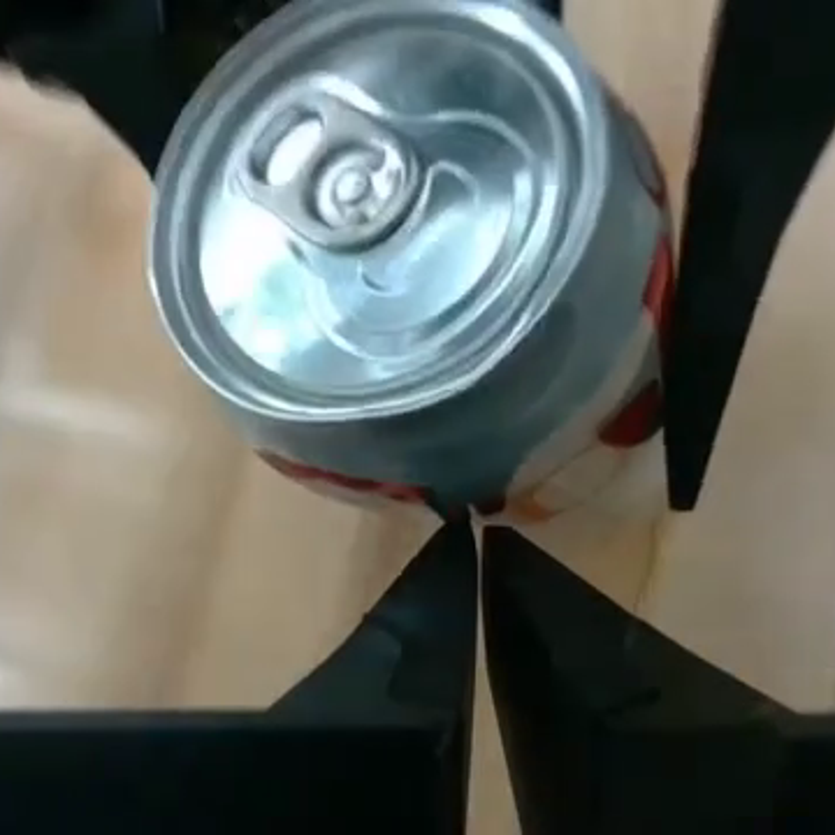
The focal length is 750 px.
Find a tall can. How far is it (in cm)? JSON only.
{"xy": [409, 244], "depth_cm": 9.5}
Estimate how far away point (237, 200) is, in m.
0.10
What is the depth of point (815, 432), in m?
0.19
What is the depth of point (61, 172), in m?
0.32
